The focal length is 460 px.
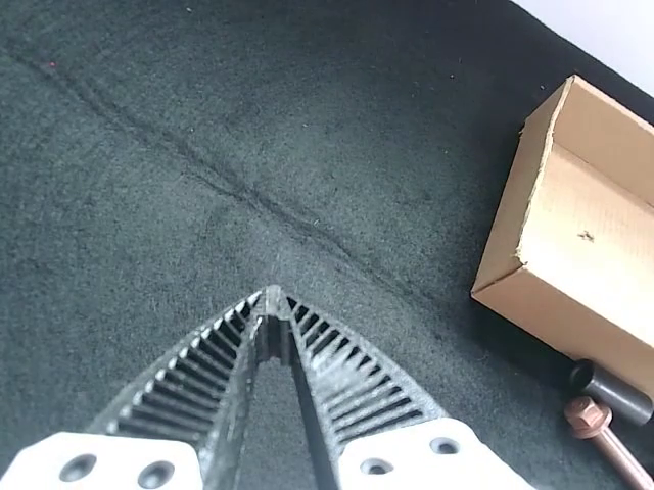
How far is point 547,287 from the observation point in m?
0.191

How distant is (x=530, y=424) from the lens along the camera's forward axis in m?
0.199

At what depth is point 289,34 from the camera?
0.895 ft

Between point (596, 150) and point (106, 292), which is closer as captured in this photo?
point (106, 292)

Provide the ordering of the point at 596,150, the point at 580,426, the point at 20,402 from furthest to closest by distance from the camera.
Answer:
1. the point at 596,150
2. the point at 580,426
3. the point at 20,402

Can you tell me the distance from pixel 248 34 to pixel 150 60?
6.1 cm

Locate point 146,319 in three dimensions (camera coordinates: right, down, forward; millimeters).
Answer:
(-62, 30, 170)

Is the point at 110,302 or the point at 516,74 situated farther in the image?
the point at 516,74

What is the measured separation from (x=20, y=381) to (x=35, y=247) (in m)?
0.048

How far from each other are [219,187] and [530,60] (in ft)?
0.919

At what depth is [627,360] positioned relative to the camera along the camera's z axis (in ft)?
0.661

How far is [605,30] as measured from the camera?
0.360 meters

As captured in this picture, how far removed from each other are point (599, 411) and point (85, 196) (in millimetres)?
236

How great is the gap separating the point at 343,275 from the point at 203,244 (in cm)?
6.1

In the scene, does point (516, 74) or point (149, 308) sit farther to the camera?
point (516, 74)

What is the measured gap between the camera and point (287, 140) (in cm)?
23.2

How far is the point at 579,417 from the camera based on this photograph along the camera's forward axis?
0.659 ft

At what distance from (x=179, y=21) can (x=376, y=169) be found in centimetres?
13.2

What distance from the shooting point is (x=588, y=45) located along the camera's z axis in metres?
0.372

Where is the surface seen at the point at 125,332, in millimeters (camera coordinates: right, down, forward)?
(-68, 34, 165)

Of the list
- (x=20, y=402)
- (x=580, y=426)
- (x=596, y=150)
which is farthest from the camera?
(x=596, y=150)

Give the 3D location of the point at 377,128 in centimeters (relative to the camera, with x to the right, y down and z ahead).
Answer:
(3.4, -6.1, 25.9)

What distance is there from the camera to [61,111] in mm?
201
